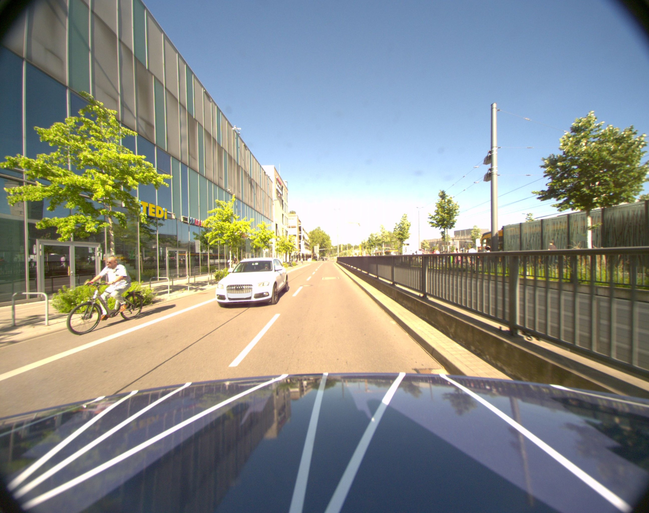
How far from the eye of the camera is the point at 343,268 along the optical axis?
88.9 feet

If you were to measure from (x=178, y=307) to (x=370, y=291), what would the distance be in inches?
298

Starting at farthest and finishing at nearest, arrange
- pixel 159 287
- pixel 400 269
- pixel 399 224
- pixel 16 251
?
pixel 399 224 > pixel 159 287 > pixel 16 251 > pixel 400 269

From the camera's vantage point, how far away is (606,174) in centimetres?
749

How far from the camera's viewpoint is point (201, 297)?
10.9 meters

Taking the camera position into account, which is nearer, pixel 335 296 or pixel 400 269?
pixel 400 269

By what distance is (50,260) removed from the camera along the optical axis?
42.0 m

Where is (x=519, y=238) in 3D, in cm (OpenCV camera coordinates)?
(1050, -111, 1237)

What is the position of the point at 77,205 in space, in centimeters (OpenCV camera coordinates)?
(-793, -172, 730)

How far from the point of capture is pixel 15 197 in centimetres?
710

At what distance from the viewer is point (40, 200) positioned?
666cm

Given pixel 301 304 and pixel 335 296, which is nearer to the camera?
pixel 301 304

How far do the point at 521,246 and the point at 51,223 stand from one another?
19407 mm

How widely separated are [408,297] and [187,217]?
731 inches

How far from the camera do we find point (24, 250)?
8.40 metres

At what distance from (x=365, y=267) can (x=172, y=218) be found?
557 inches

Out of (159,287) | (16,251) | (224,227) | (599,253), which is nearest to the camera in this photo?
(599,253)

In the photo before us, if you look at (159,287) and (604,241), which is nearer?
(604,241)

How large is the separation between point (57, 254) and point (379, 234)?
6028 centimetres

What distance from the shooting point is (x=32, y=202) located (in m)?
6.46

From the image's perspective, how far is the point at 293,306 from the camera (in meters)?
7.90

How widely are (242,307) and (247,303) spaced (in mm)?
1350

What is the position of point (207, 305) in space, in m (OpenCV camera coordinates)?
(-4.50, 1.78, 8.68)
